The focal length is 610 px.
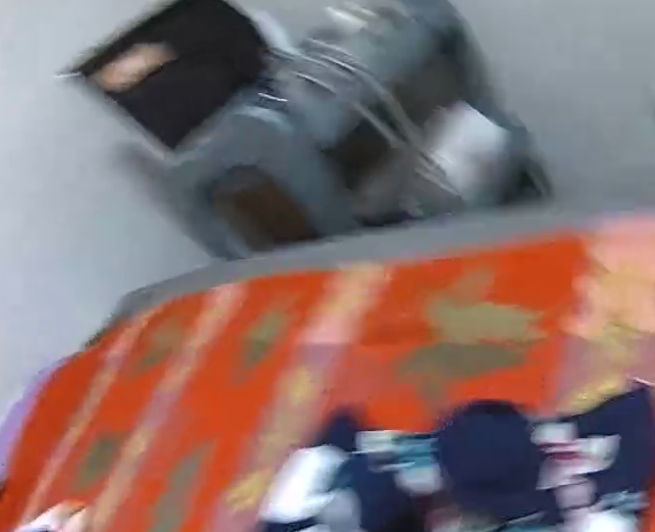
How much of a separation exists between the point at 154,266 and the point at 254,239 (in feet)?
1.207

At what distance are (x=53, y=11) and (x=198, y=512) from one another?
1185 millimetres

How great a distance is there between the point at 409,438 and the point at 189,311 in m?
0.491

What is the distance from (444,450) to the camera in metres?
0.223

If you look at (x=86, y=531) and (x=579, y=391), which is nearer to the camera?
(x=579, y=391)

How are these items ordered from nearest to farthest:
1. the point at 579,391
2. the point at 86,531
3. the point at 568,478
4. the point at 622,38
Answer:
the point at 568,478
the point at 579,391
the point at 86,531
the point at 622,38

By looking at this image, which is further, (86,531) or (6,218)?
(6,218)

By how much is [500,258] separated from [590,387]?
139mm

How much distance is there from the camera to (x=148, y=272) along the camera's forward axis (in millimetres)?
1287

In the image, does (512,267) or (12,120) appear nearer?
(512,267)

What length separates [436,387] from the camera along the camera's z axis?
0.334m

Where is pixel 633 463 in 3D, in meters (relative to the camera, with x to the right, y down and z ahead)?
(0.123, 0.076, 0.208)

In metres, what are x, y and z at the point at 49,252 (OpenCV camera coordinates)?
(-0.561, -0.060, 1.131)

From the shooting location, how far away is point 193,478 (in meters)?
0.445

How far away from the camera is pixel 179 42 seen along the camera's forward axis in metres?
1.110

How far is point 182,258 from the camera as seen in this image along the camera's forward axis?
4.426 ft

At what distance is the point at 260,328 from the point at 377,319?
0.520ft

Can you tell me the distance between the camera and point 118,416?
2.182ft

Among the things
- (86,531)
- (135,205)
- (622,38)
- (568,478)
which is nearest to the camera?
(568,478)

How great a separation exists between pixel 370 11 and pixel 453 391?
80.4 centimetres

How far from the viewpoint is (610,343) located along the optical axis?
0.895 ft

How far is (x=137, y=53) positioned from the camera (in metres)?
1.064

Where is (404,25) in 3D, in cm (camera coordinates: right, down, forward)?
(10.6, -40.4, 93.8)
